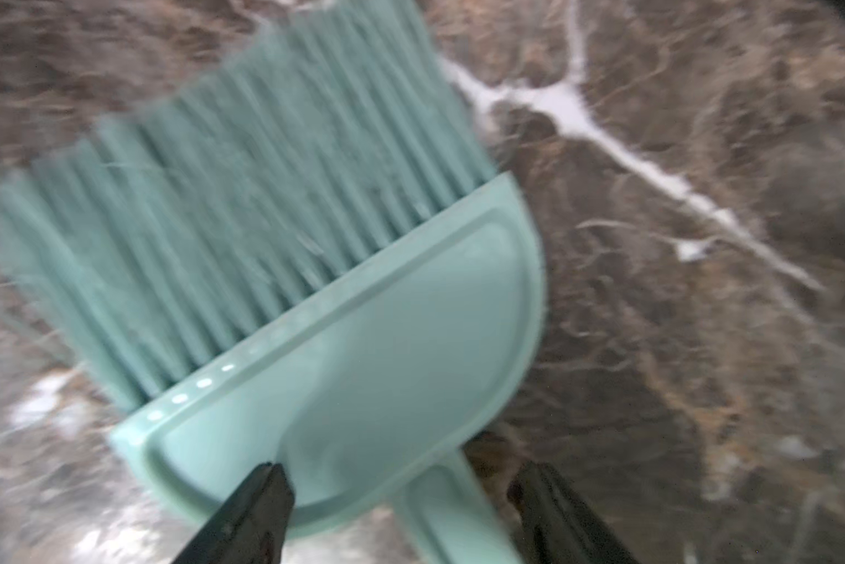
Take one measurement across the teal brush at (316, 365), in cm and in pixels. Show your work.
True span ≈ 12.4 cm
Edge pixels: (133, 469), (537, 241)
Span in the image = √((537 − 133)² + (469 − 241)²) = 464 px
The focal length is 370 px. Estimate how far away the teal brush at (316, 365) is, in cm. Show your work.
Distance from the camera = focal length × true span / span in the image = 370 × 12.4 / 464 = 9.9 cm
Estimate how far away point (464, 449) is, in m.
0.108
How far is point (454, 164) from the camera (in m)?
0.112
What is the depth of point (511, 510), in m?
0.108
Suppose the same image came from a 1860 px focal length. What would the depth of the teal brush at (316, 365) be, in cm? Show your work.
Distance from the camera = focal length × true span / span in the image = 1860 × 12.4 / 464 = 49.7 cm
